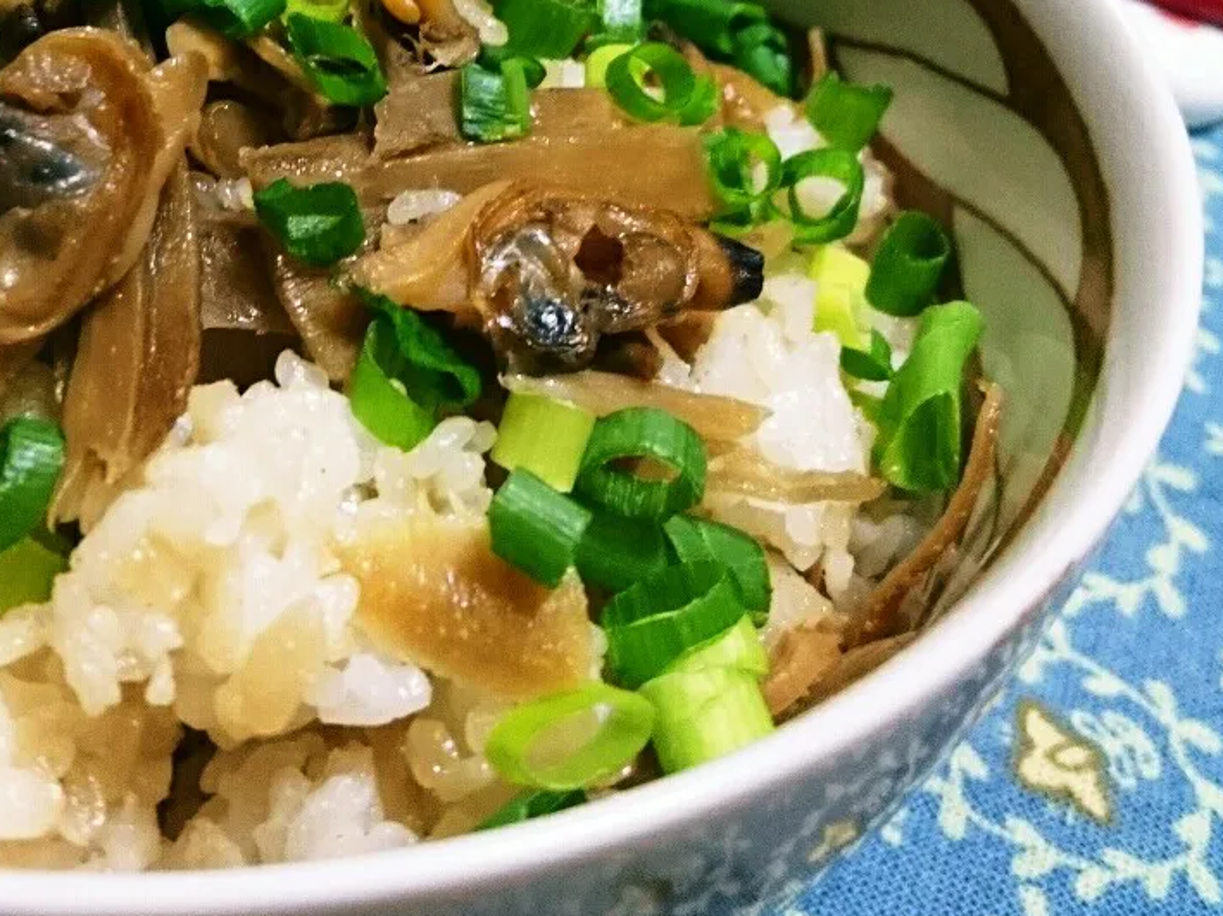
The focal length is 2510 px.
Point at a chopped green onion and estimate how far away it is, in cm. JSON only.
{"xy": [928, 404], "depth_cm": 22.6}
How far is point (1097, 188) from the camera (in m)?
0.222
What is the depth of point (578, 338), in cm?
21.7
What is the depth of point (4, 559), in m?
0.213
